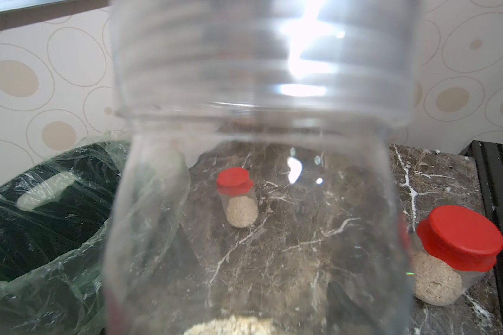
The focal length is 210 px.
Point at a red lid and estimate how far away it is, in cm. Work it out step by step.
Position in the image: (461, 237)
Opposite edges: (446, 262), (476, 212)
Size in pixels = √((476 − 446)² + (262 − 212)²) = 58 px
Actual size ≈ 7.0 cm
Distance from the camera = focal length × actual size / size in pixels = 210 × 7.0 / 58 = 25.3 cm
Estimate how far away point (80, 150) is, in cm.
28.9
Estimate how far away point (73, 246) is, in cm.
31.7
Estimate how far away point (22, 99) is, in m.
0.396
